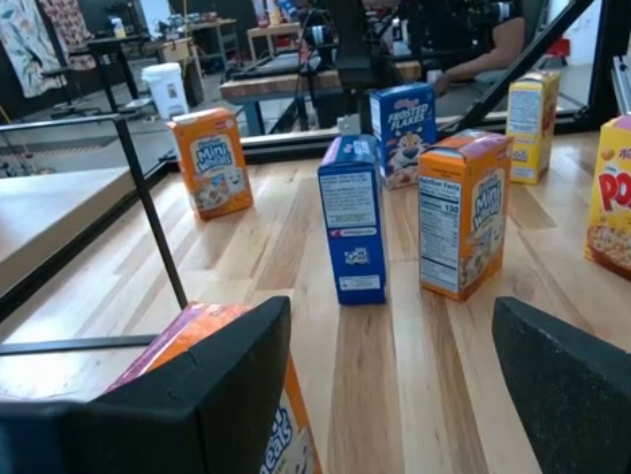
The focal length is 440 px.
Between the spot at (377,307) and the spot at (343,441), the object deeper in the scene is the spot at (377,307).
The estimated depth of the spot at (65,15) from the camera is 4490 mm.
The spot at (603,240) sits 349 mm from the camera.
